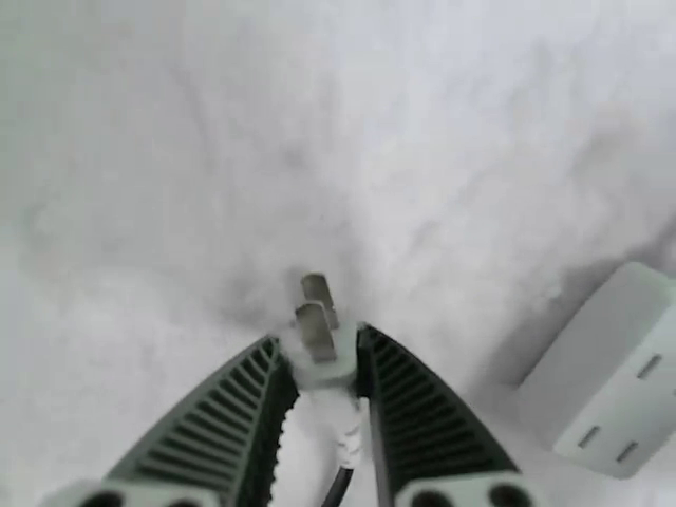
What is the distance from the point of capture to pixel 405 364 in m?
0.11

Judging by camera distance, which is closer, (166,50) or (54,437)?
(166,50)

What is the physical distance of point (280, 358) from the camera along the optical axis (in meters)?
0.11

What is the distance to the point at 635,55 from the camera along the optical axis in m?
0.11

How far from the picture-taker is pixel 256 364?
0.11 m

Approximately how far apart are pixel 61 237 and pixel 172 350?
1.63 inches

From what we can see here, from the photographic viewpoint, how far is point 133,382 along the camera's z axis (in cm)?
13.8

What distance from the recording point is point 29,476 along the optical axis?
0.15m

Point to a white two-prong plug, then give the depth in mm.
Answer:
(315,318), 110 mm

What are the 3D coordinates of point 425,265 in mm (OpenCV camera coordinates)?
(25, 5, 126)

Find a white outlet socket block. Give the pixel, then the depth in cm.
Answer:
[618,392], 12.9 cm

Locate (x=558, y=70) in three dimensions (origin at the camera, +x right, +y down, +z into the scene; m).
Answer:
(0.052, -0.040, 0.109)

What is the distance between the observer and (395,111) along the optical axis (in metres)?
0.11

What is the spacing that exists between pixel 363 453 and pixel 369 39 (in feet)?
0.39

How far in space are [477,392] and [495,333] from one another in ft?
0.07

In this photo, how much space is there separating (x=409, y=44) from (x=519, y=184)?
4.3 cm

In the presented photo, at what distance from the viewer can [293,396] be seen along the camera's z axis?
11.5cm
